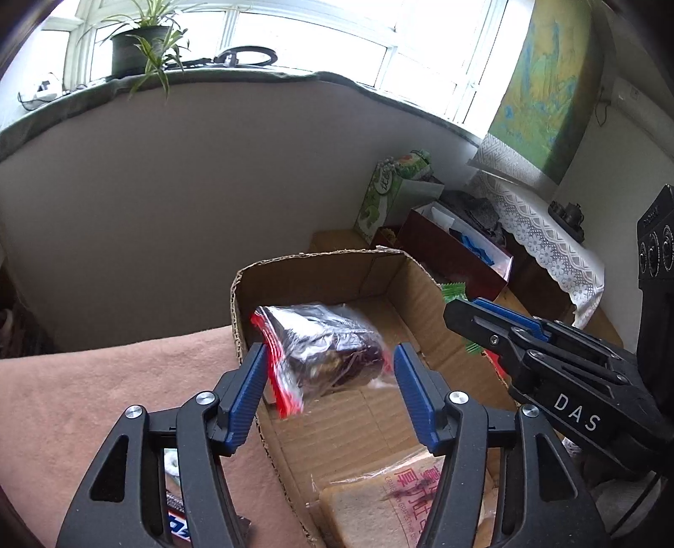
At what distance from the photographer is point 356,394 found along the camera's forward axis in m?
0.196

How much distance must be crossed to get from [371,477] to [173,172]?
1.932 feet

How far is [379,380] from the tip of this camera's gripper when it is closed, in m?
0.103

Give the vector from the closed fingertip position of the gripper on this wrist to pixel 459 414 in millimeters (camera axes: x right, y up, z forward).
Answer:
(40, -7, -65)

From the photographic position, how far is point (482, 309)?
0.117 m

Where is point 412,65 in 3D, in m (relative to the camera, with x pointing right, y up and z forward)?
(0.492, 1.315, 1.122)

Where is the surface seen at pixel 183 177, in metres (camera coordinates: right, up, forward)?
(-0.318, 0.219, 0.459)

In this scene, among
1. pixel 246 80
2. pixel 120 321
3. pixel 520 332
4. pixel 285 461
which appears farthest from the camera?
pixel 120 321

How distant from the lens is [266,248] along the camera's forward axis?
2.388ft

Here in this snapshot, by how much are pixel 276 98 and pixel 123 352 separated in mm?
519

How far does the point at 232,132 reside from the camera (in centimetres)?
44.6

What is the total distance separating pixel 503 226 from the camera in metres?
0.849

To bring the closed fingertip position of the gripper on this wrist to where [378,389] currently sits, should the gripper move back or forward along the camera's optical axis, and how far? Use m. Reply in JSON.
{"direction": "forward", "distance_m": 0.073}

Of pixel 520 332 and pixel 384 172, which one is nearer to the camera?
pixel 520 332

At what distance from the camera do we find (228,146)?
18.22 inches

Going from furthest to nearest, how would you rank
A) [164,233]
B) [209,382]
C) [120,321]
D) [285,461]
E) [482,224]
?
[482,224] > [120,321] > [164,233] > [209,382] > [285,461]

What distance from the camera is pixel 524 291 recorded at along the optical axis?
3.421ft

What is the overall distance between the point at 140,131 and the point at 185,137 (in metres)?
0.100

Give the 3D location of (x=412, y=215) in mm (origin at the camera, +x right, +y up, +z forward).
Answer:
(203, 163, 616)

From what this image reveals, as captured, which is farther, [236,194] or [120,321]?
[120,321]

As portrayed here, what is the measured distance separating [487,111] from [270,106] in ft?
6.031

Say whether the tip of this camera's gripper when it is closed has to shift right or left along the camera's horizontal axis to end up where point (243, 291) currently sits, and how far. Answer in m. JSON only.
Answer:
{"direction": "left", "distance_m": 0.067}

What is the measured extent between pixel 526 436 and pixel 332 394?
15.9 centimetres

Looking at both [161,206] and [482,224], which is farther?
[482,224]

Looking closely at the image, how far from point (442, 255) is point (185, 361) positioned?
0.604m

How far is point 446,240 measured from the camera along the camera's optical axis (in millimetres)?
584

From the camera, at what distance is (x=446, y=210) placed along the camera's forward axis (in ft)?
2.349
